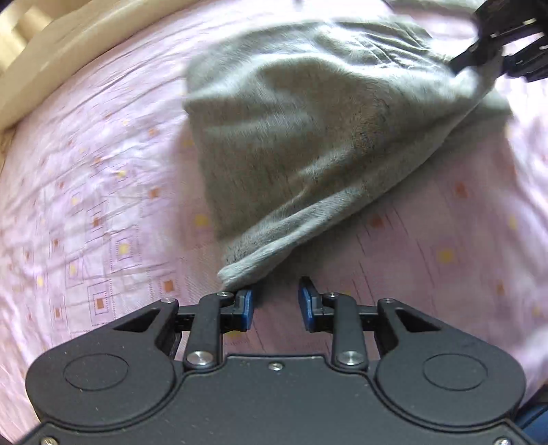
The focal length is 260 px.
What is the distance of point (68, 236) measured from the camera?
0.733 feet

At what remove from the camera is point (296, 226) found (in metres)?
0.150

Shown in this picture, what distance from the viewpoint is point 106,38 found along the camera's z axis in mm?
400

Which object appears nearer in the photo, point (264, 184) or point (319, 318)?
point (319, 318)

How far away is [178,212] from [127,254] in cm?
6.3

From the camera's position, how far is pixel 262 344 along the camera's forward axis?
14.8 cm

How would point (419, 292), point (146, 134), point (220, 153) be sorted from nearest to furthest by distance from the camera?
point (419, 292) < point (220, 153) < point (146, 134)

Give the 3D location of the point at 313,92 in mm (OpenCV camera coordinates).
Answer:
(25, -90, 157)

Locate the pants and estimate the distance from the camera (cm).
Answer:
(308,129), 15.6 cm

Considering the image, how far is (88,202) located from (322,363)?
29.1cm

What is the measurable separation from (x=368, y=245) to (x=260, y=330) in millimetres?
88

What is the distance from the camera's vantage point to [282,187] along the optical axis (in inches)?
6.45

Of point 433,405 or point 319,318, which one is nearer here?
point 433,405

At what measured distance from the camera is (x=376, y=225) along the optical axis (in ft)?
0.533

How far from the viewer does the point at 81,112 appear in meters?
0.320

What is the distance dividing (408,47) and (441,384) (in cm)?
28.9

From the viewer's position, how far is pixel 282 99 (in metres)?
0.163

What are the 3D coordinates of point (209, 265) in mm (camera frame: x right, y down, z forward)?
(-50, 30, 182)
